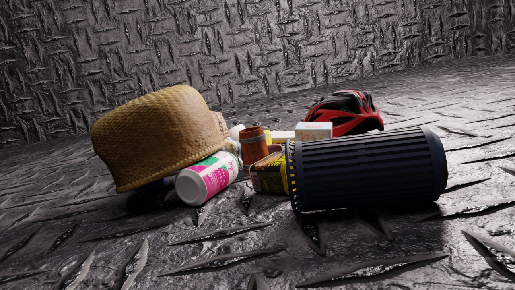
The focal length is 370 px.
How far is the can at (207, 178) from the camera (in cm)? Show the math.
Edge pixels: (177, 194), (239, 163)
True size ≈ 16.5 cm
Size in the image = √((239 − 177)² + (194 − 163)²) = 69 px
Distance from the camera = focal length × true size ÷ size in the image = 370 × 16.5 ÷ 69 = 88.5 cm
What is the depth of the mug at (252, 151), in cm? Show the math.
Edge pixels: (242, 129), (248, 171)
True size ≈ 11.8 cm
Size in the image = √((248 − 242)² + (171 − 129)²) = 42 px
Distance from the camera = focal length × true size ÷ size in the image = 370 × 11.8 ÷ 42 = 104.0 cm
